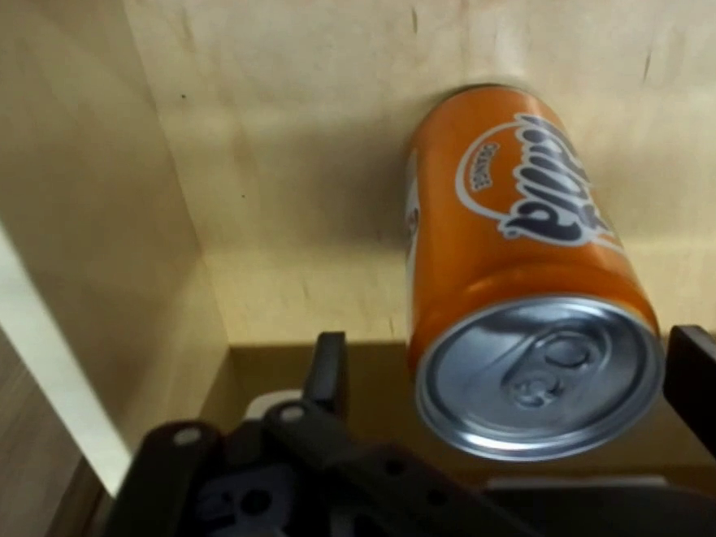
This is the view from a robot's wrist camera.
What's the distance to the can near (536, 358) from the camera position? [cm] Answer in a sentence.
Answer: It's 12.8 centimeters away.
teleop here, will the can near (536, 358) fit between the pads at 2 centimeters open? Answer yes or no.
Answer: no
